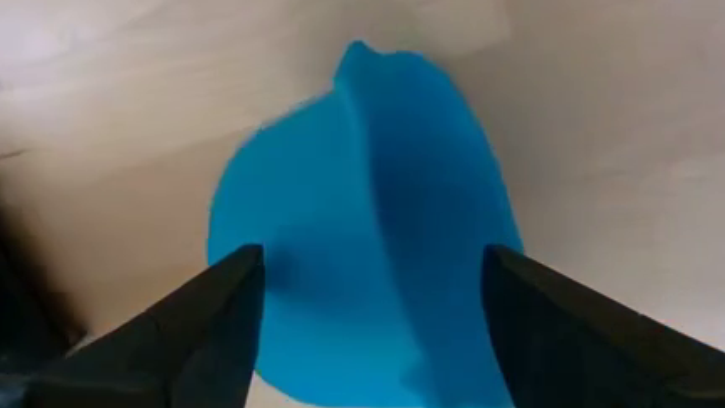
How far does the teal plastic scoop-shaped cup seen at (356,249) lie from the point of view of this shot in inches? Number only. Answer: 4.3
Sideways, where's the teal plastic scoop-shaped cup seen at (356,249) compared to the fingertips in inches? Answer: 0.1 left
